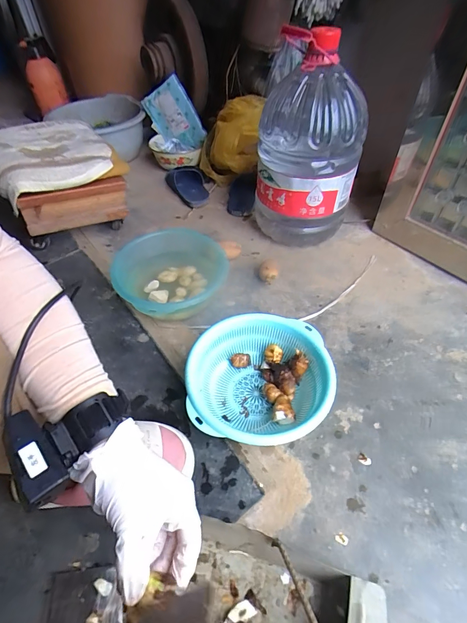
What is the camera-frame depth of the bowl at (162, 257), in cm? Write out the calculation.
Edges: (109, 272), (228, 272)
Physical size parallel to the image plane ≈ 25.8 cm
Size in the image = 228 − 109 = 119 px
Focal length ≈ 340 px
Distance = focal length × physical size ÷ size in the image = 340 × 25.8 ÷ 119 = 73.7 cm
